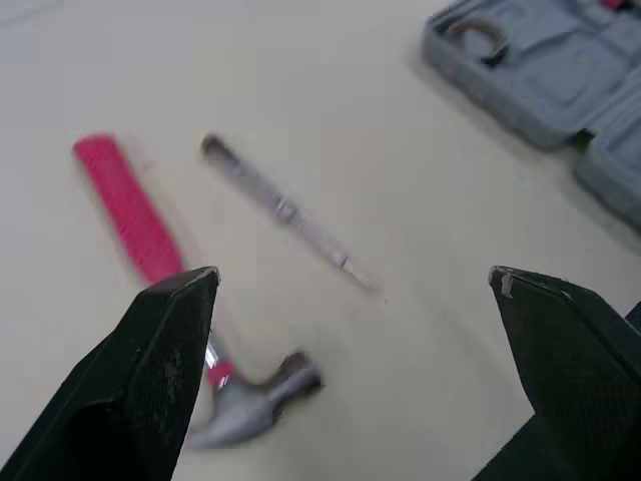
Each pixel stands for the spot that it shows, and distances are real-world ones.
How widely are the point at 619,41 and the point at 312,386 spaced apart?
305 millimetres

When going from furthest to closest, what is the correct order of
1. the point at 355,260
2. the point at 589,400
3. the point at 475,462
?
1. the point at 355,260
2. the point at 475,462
3. the point at 589,400

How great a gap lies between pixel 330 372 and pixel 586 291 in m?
0.124

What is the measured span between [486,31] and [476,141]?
3.29 inches

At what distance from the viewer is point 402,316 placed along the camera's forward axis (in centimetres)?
19.1

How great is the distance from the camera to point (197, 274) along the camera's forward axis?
0.094 metres

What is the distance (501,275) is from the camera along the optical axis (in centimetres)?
9.8

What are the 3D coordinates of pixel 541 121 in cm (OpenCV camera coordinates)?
(12.3, -6.9, 22.1)

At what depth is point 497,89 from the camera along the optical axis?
23.4 cm

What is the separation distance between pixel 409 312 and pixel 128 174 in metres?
0.162

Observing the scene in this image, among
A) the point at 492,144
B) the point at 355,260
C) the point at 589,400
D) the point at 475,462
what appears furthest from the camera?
the point at 492,144

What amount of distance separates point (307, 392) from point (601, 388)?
0.401 feet

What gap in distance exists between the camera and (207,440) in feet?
0.513

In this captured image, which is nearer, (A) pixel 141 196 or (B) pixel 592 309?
(B) pixel 592 309

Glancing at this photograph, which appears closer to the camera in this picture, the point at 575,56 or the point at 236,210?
the point at 236,210

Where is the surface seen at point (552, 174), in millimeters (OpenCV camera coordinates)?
(132, -40, 226)

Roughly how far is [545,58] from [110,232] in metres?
0.287

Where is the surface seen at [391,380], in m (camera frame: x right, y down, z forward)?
(0.030, 0.061, 0.178)

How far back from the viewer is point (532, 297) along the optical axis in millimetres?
84

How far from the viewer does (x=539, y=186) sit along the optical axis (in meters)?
0.222

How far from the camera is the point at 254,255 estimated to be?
7.95 inches

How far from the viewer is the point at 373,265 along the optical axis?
202 mm

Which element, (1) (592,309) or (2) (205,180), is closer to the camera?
(1) (592,309)
